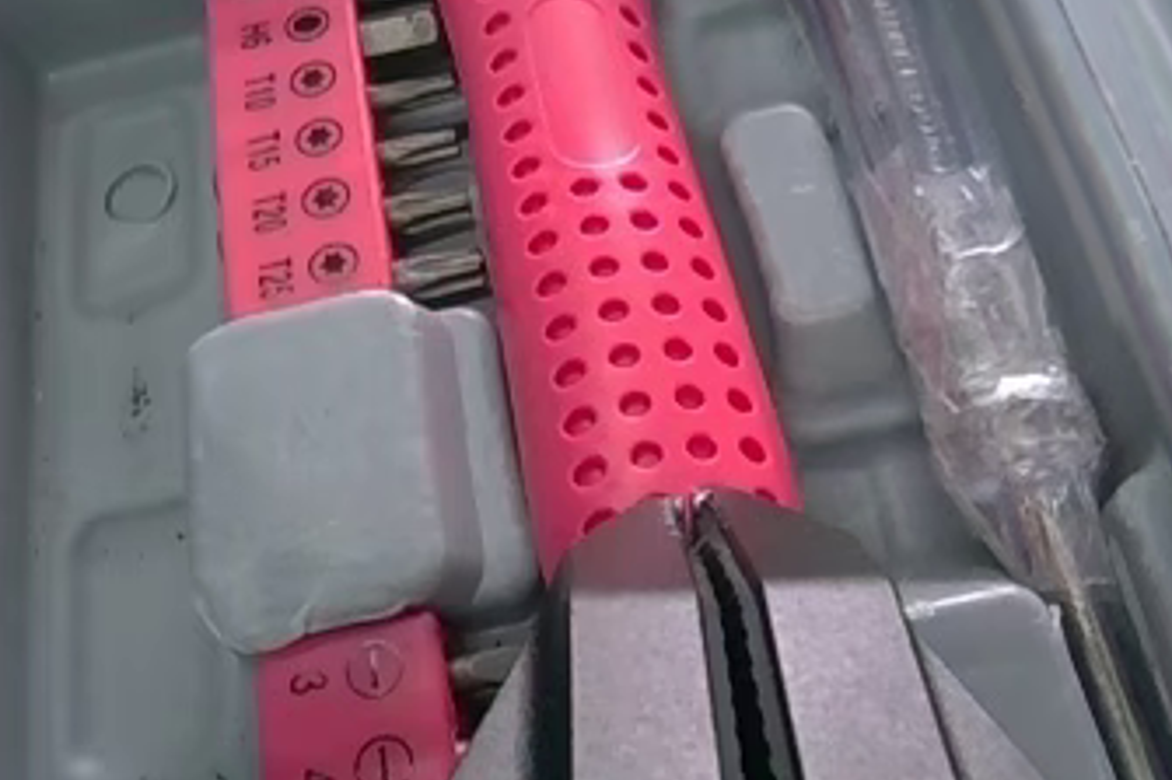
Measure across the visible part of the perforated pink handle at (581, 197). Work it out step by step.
True size ≈ 2.0 cm
Edges: (485, 225), (694, 165)
Apparent size = √((694 − 485)² + (225 − 165)²) = 217 px
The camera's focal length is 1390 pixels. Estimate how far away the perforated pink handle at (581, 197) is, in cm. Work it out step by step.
Depth = focal length × true size ÷ apparent size = 1390 × 2.0 ÷ 217 = 12.8 cm
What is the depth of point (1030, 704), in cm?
10.5
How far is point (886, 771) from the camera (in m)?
0.067
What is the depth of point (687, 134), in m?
0.143
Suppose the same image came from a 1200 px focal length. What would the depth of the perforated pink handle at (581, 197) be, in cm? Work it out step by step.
Depth = focal length × true size ÷ apparent size = 1200 × 2.0 ÷ 217 = 11.1 cm
